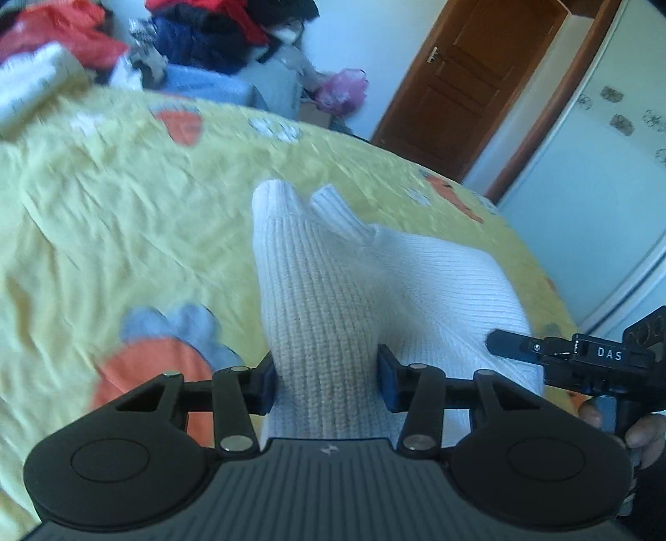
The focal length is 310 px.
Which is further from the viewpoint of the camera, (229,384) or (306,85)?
(306,85)

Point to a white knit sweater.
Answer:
[333,271]

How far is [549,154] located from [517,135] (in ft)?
3.823

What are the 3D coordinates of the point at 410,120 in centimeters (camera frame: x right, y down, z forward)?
(60.5, -115.7, 205.8)

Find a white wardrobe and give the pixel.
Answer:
(603,166)

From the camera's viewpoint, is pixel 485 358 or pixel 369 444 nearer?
pixel 369 444

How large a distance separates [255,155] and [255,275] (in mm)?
222

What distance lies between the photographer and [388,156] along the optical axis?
641mm

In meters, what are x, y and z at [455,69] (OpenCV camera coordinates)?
(0.914, -1.498, 1.747)

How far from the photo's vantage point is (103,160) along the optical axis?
0.280 metres

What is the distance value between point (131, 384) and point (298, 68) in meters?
1.775

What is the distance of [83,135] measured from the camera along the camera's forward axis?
283 mm

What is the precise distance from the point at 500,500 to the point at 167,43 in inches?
61.70

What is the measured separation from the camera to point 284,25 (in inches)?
50.72

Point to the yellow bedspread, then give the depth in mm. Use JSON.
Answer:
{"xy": [103, 208], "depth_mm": 242}

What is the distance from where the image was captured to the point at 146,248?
24.0cm

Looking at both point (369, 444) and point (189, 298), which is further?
point (189, 298)

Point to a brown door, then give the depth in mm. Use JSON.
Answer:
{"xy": [466, 83], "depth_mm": 1823}

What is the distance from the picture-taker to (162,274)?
232mm

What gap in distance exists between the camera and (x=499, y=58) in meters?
1.631

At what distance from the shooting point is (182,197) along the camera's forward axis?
30.3cm
